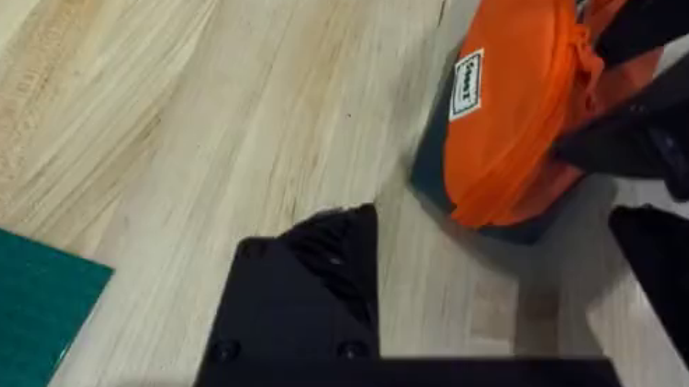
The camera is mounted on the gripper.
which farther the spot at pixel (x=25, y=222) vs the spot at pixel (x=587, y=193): spot at pixel (x=587, y=193)
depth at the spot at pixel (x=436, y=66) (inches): 12.4
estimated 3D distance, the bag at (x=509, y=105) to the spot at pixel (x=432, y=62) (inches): 4.0
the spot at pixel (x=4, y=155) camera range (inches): 10.3
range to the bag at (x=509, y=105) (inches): 8.9
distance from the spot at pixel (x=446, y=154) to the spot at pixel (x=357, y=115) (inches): 2.5
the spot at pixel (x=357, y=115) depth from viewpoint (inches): 11.6
